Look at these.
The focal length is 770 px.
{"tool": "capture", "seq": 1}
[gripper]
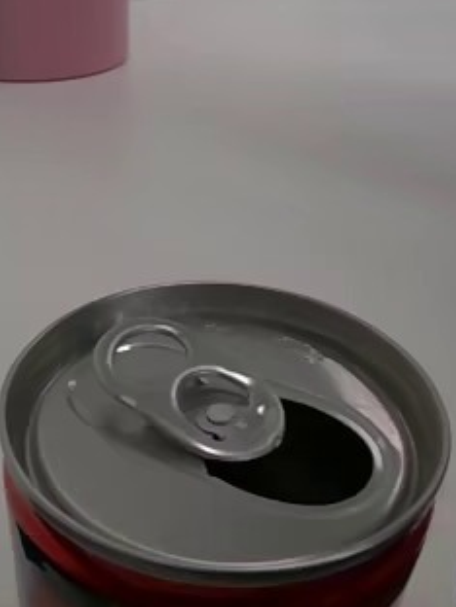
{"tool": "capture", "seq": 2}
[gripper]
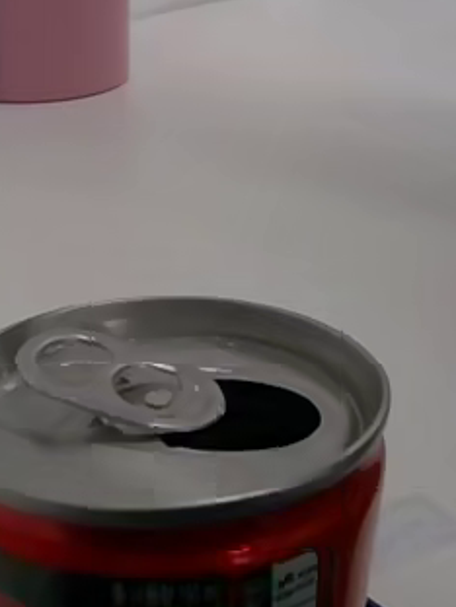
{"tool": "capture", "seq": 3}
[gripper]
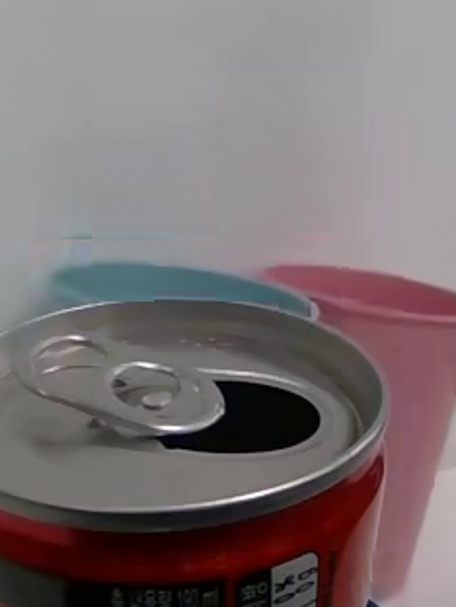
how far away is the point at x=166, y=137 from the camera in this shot approx. 52.9 cm
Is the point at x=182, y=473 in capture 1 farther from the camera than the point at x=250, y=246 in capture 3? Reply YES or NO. NO
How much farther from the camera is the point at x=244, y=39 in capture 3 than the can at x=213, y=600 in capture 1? 47.4 cm
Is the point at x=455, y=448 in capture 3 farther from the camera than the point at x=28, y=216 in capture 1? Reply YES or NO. YES
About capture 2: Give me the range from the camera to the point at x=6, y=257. approx. 33.8 cm
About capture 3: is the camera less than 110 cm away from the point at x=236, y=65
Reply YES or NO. YES
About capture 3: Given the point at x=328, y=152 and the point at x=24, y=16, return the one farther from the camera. the point at x=328, y=152
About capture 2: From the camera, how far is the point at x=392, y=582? approx. 19.2 cm
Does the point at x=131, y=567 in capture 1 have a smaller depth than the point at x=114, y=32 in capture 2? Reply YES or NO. YES
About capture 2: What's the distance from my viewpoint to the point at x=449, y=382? approx. 27.1 cm
